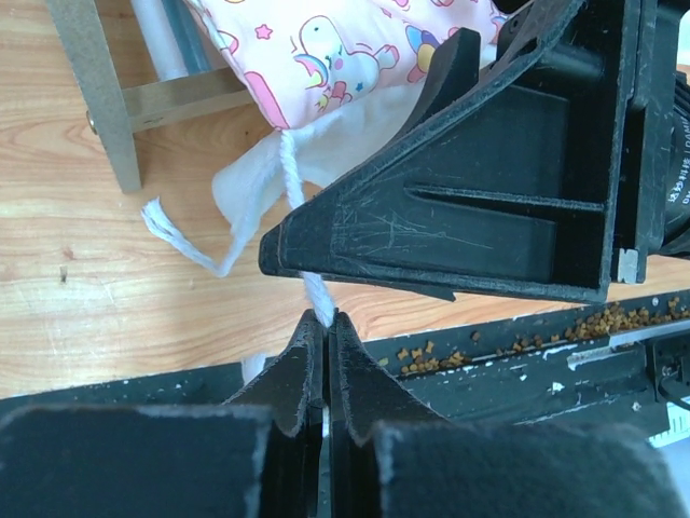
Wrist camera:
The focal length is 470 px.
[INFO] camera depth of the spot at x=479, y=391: 42.1 centimetres
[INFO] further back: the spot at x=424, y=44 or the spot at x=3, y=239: the spot at x=3, y=239
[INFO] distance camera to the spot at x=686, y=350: 51.6 centimetres
